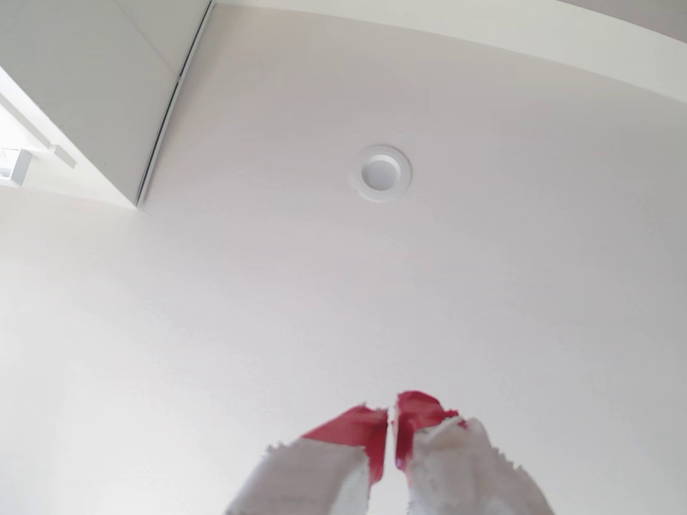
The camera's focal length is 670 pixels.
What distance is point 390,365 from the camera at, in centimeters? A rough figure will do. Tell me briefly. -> About 80 cm from the camera.
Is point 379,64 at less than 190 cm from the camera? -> yep
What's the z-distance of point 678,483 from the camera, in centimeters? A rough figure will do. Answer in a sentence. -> It's about 74 cm away.
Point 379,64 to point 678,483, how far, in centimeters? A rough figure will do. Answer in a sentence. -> The distance is about 72 cm.
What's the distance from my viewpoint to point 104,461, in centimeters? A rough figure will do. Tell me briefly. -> 79 cm or so.
